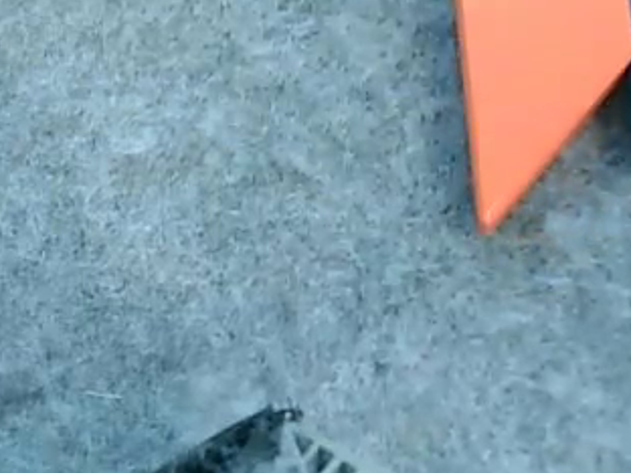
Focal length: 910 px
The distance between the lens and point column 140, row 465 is 5.6 inches.
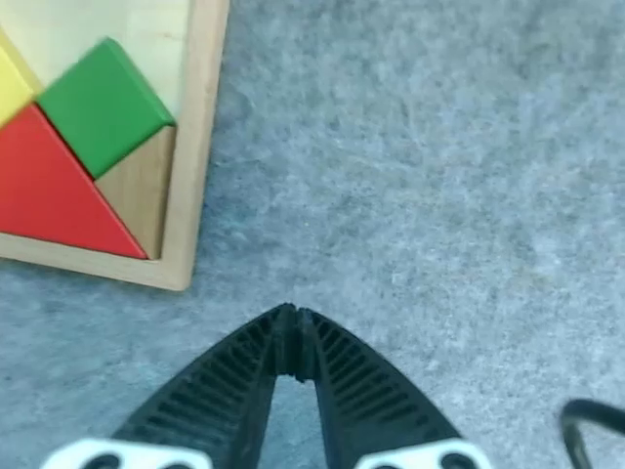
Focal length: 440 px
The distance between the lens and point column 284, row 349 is 4.6 inches.
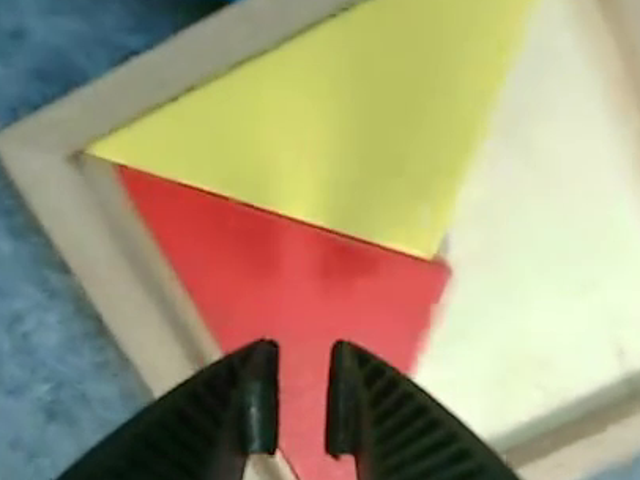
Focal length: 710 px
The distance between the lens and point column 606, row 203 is 5.7 inches.
